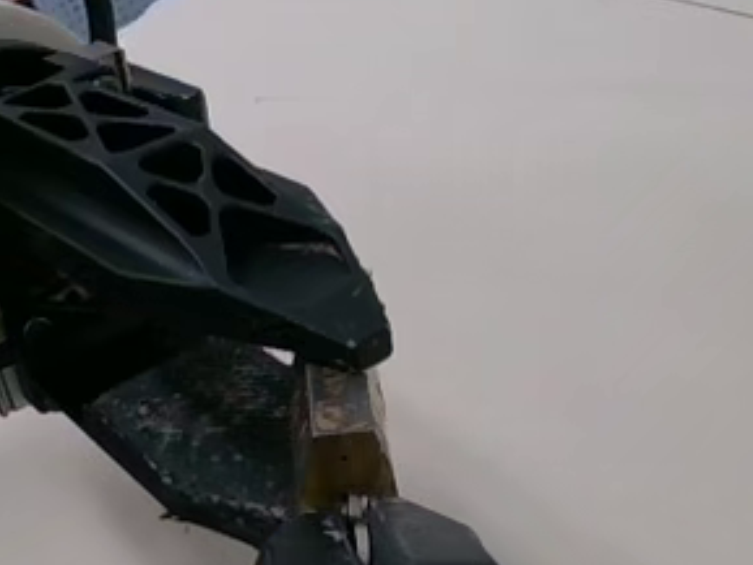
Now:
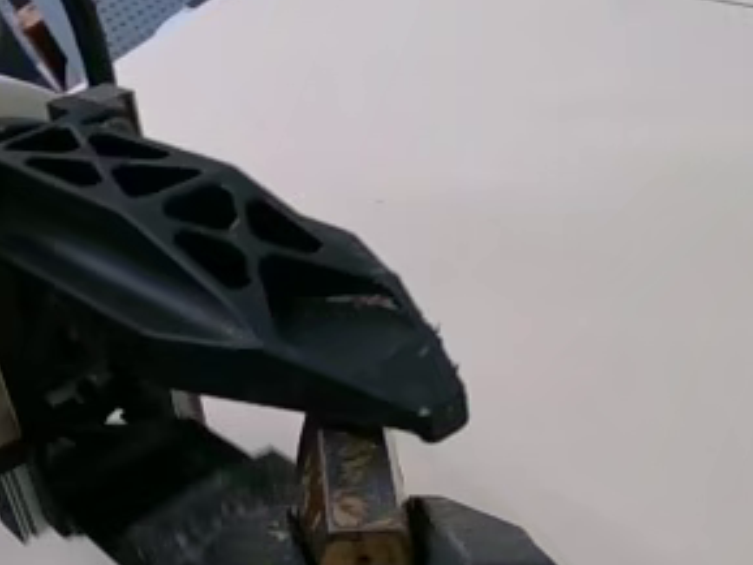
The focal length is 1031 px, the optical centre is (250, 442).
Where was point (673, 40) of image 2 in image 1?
[653, 40]
